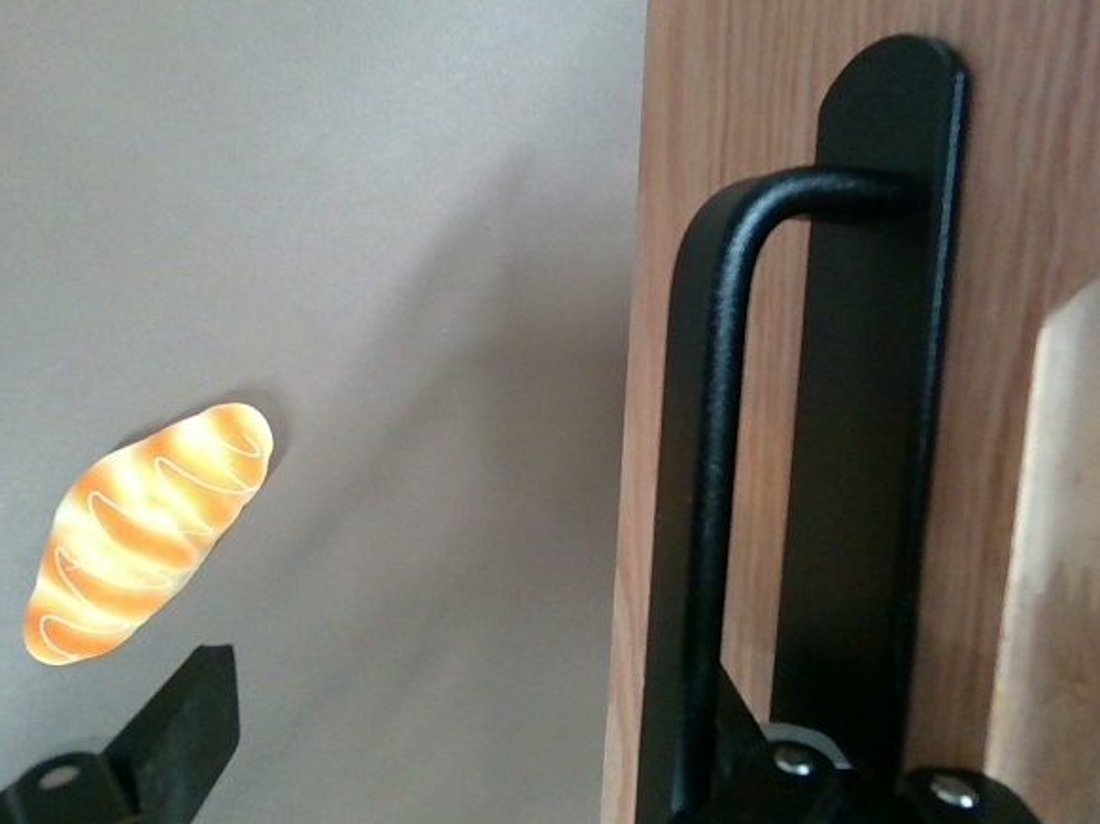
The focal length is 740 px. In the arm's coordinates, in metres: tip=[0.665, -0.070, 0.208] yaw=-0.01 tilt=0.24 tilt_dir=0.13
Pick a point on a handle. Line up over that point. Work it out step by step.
Handle: at (722, 486)
Going straight down, the gripper lands at: (373, 439)
Error right in the image ≈ 0.028 m
Error up in the image ≈ 0.046 m, after correcting for the viewing angle (in raw pixels, the point is below the landing spot)
Image right, in the arm's axes = (cos(yaw), sin(yaw)) = (cos(-0.01), sin(-0.01)) = (1.000, -0.010)
Image up, in the arm's axes = (-sin(yaw), cos(yaw)) = (0.010, 1.000)
Move = error right * image right + error up * image up = 0.028 * (1.000, -0.010) + 0.046 * (0.010, 1.000) = (0.028, 0.046) m
Goal = tip + move = (0.665, -0.070) + (0.028, 0.046) = (0.693, -0.024) m
Distance to move = sqrt(0.028^2 + 0.046^2) = 0.054 m
Already lined up (within 0.02 m)? 0.054 >= 0.02, so no
